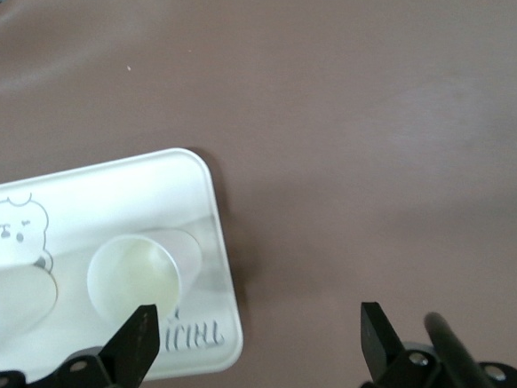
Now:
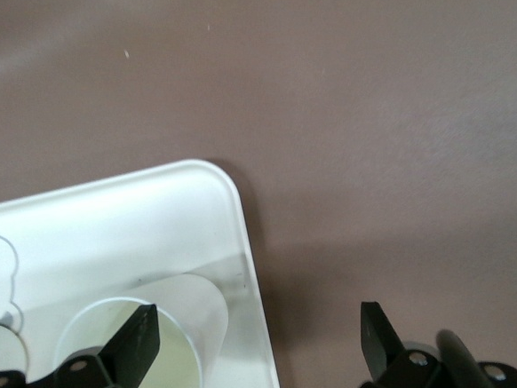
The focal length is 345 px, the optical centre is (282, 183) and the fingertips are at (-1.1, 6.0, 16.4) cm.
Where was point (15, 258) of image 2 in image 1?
[46, 218]
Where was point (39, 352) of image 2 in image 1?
[66, 285]
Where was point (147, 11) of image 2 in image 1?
[144, 37]
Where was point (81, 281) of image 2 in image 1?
[95, 234]
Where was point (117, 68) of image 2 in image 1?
[121, 79]
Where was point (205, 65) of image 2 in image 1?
[187, 78]
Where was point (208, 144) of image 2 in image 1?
[188, 136]
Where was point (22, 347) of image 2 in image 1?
[53, 282]
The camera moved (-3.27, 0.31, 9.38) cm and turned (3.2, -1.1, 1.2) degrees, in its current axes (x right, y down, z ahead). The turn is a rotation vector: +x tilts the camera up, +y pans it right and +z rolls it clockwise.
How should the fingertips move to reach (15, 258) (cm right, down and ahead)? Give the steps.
Same point in image 1: (46, 218)
Lens distortion: small
Corrected for the turn = (46, 218) rotated by (-3.2, 1.1, -1.2) degrees = (55, 242)
Parallax in x = 55 - 15 = 40 px
Pixels from centre = 55 - 282 = -227 px
Depth = (focal length · move right - pixels from centre · move ahead) / parallax = (345 · (-3.27) - (-227) · 9.38) / 40 = (-1128.15 - (-2129.26)) / 40 = 1001.11 / 40 = 25.0 cm
Right of the camera ≈ -19.6 cm
Down from the camera ≈ 5.5 cm
Offset = (right, down, depth) - fingertips = (-19.6, 5.5, 25.0) - (-1.1, 6.0, 16.4) = (-18.5, -0.5, 8.6) cm
Would closing now pinch that exact spot? no
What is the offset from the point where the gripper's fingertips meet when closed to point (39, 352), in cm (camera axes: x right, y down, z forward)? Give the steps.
Same point in image 1: (66, 285)
Lens distortion: small
Corrected for the turn = (66, 285) rotated by (-3.2, 1.1, -1.2) degrees = (74, 309)
Parallax in y = 309 - 352 = -43 px
Pixels from centre = 309 - 183 = 126 px
Depth = (focal length · move down - pixels from centre · move ahead) / parallax = (345 · 0.31 - 126 · 9.38) / (-43) = (106.95 - 1181.88) / (-43) = -1074.93 / (-43) = 25.0 cm
Right of the camera ≈ -17.8 cm
Down from the camera ≈ 12.3 cm
Offset = (right, down, depth) - fingertips = (-17.8, 12.3, 25.0) - (-1.1, 6.0, 16.4) = (-16.7, 6.3, 8.6) cm
Would closing now pinch that exact spot? no
